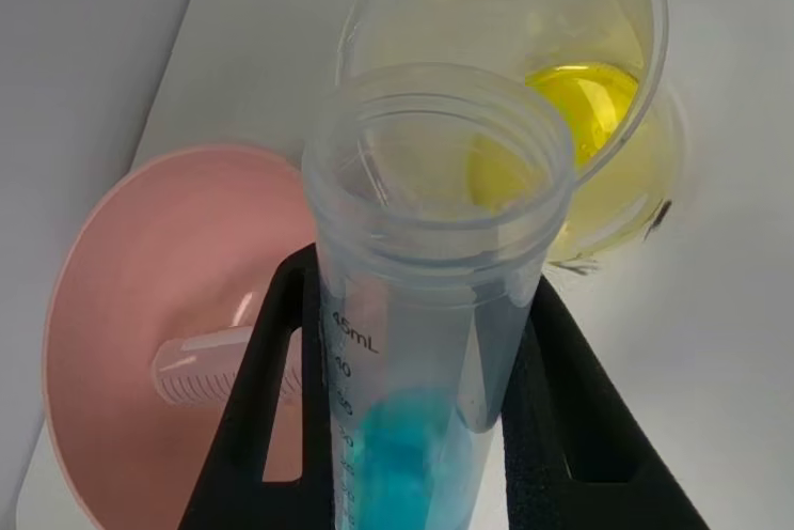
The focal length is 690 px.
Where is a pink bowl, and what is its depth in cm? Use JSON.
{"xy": [195, 227], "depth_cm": 28.4}
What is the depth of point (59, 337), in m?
0.272
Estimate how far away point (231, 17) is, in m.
0.336
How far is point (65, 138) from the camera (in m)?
0.321
